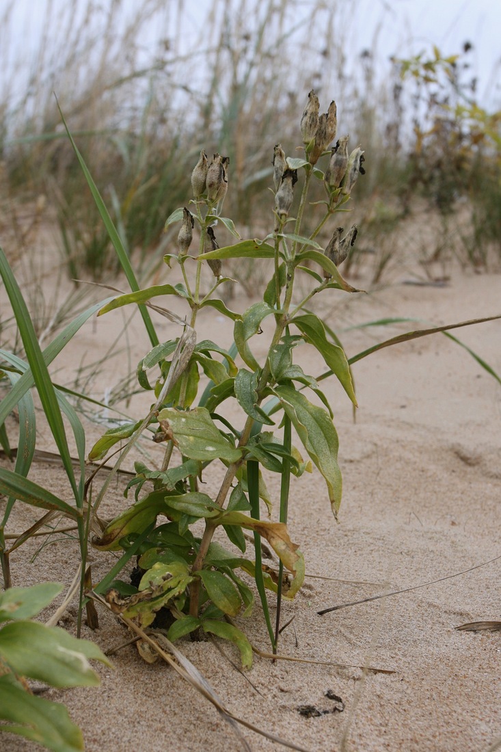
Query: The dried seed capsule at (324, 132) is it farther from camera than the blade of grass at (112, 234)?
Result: no
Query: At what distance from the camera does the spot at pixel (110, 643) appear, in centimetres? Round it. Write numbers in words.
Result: thirty-nine centimetres
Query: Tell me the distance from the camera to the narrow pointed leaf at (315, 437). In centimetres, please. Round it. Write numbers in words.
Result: thirty-seven centimetres
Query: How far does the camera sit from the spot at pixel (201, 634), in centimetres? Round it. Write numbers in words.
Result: forty centimetres
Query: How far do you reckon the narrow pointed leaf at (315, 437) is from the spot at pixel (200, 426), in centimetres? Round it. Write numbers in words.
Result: four centimetres
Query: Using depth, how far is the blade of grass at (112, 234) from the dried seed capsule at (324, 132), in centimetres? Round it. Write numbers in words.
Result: eleven centimetres
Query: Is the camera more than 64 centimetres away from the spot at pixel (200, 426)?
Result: no
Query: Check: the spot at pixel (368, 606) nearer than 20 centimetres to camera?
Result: no
